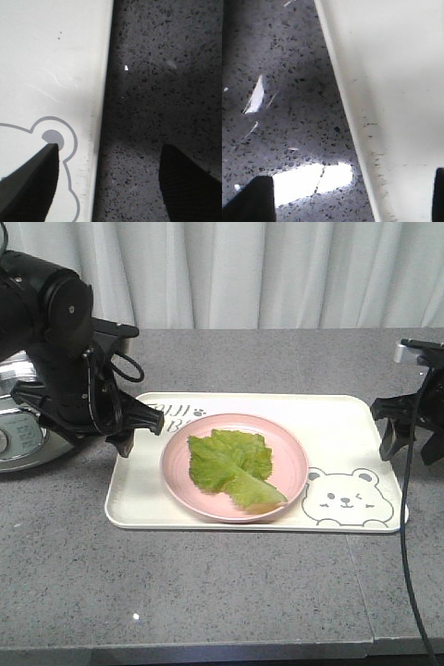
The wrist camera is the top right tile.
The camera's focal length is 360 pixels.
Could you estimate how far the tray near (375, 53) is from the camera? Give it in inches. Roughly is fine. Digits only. 8
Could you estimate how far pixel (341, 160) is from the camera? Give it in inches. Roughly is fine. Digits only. 8
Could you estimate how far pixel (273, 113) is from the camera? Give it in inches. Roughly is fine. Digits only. 8
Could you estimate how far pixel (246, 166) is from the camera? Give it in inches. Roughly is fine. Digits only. 8
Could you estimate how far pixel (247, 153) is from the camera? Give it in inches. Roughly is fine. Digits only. 8
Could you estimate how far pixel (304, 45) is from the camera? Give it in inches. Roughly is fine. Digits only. 8
